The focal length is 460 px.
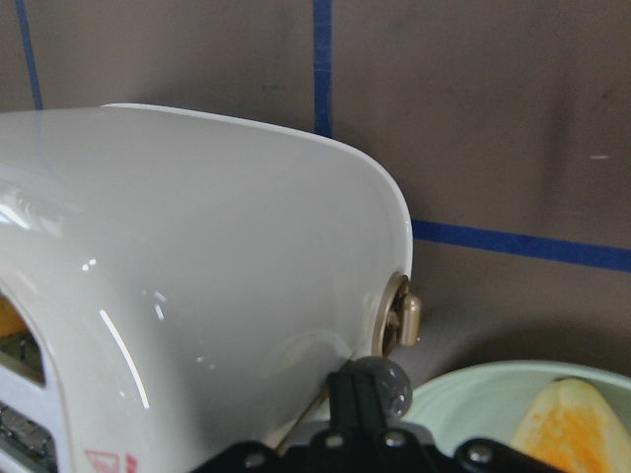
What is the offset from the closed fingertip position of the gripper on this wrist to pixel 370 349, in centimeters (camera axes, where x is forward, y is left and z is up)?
(2.6, -0.9, 1.3)

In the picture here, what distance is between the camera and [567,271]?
0.673 feet

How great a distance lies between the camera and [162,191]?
0.13 meters

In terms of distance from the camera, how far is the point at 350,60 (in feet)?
0.73

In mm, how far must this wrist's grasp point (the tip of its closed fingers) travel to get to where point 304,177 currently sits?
84

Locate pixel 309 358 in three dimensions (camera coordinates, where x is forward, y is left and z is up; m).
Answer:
(0.144, 0.004, -0.039)

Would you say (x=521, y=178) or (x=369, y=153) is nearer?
(x=521, y=178)

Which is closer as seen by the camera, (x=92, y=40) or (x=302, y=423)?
(x=302, y=423)

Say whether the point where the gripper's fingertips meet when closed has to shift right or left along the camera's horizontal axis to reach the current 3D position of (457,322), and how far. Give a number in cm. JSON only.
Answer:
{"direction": "right", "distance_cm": 6.0}

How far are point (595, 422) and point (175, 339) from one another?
179 millimetres

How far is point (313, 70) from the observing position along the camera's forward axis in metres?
0.23

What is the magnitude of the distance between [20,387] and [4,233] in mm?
49

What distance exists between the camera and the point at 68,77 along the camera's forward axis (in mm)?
323

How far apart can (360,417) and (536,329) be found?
0.13 m

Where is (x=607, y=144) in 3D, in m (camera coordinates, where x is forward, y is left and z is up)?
(0.184, -0.116, 0.036)

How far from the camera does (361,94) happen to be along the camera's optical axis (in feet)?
0.74

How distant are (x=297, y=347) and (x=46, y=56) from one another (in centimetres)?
31.3

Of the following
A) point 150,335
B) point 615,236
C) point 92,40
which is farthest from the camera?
point 92,40

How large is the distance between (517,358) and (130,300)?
19.3 cm

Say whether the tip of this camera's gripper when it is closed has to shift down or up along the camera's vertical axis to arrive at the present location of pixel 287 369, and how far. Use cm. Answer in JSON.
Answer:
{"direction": "up", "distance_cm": 2.0}

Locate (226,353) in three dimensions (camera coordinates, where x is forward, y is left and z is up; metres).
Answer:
(0.117, 0.024, -0.031)

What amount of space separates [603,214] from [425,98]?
3.62 inches

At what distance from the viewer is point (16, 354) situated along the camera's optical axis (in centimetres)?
13.3

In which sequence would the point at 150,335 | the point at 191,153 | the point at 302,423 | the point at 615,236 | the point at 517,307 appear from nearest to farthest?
the point at 150,335 < the point at 302,423 < the point at 191,153 < the point at 615,236 < the point at 517,307

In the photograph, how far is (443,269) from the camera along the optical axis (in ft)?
0.76

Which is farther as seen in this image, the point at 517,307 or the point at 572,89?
the point at 517,307

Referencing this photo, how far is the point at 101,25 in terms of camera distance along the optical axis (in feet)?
0.96
